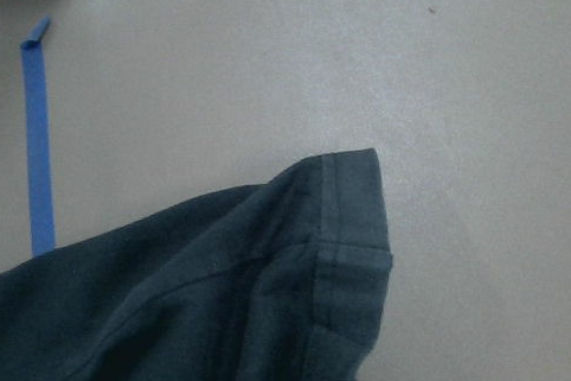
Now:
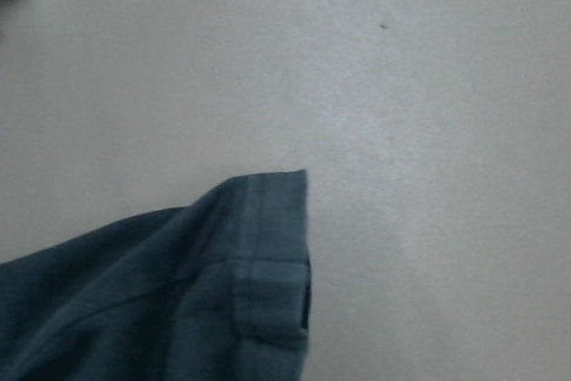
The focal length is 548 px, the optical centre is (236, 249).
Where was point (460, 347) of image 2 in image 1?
out of view
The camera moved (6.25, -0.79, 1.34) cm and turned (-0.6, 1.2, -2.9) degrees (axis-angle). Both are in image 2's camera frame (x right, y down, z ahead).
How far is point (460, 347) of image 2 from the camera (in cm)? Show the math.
Same point in image 1: out of view, so can't triangulate
Depth ≈ 19.7 cm
